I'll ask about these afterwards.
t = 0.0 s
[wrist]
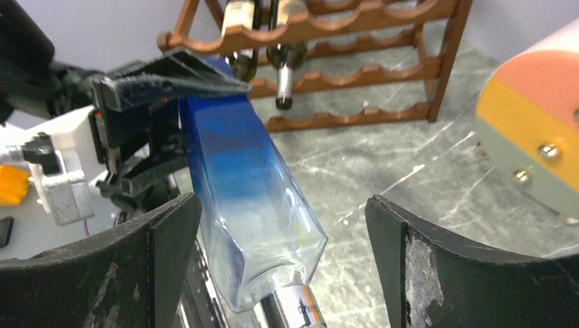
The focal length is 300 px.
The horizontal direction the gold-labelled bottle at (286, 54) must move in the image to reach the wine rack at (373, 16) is right.
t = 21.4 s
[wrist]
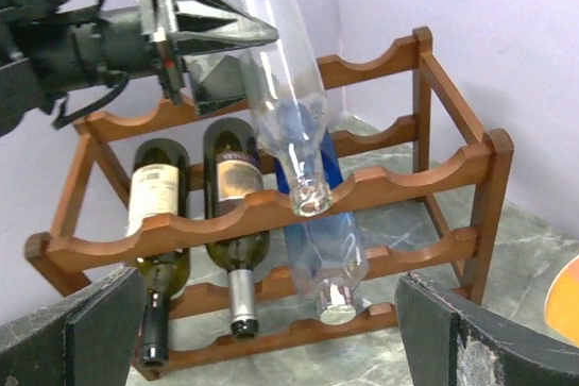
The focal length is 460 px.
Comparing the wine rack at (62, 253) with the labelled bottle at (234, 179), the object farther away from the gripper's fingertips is the labelled bottle.
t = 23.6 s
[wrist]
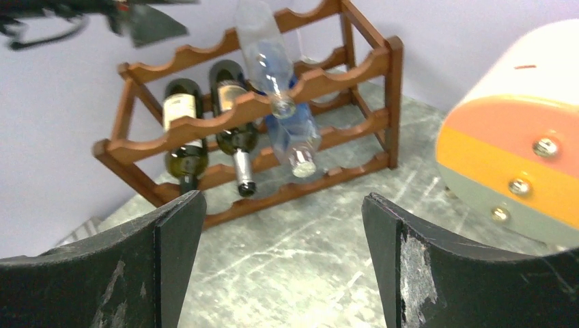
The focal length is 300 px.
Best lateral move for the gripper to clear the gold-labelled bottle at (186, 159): right.
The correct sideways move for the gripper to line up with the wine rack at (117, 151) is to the left.
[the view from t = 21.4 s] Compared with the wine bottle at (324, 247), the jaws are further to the left in the image.
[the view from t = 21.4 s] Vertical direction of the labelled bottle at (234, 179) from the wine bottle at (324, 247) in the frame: up
